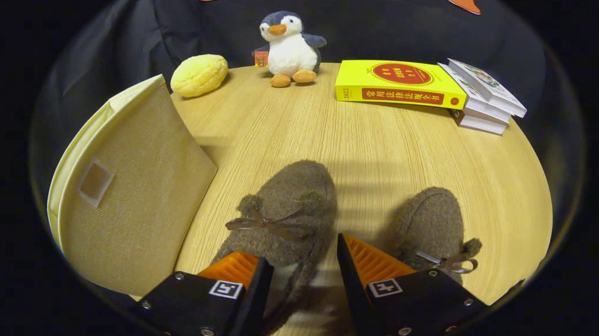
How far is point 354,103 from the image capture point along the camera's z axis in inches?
13.63

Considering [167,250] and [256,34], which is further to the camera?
[256,34]

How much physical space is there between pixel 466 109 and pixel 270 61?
45.0 centimetres

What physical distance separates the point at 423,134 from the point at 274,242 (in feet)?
0.98

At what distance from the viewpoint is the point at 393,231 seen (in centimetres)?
18.8

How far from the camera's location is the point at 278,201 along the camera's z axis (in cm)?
16.0

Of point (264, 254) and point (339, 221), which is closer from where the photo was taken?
point (264, 254)

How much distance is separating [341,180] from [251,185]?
119 mm

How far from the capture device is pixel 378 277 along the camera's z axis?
77 millimetres

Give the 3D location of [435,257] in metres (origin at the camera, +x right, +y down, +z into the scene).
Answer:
(0.099, 0.078, 0.098)

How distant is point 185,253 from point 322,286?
0.567ft

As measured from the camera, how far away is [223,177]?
0.26m

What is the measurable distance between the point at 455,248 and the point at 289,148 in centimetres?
25.7

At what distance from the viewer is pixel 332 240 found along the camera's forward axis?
0.631ft

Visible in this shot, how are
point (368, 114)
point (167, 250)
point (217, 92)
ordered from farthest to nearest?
point (217, 92) → point (368, 114) → point (167, 250)

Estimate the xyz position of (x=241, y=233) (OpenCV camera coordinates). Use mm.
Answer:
(-44, 57, 133)

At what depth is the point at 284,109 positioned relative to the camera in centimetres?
35.6

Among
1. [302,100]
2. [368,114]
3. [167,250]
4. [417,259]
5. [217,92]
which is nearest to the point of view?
[417,259]

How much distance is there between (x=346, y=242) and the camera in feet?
0.41

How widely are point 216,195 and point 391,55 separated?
2.170 feet

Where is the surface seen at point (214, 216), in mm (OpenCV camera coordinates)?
(-111, 72, 224)

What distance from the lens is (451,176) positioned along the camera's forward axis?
0.21 meters

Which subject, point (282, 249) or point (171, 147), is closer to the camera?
point (282, 249)
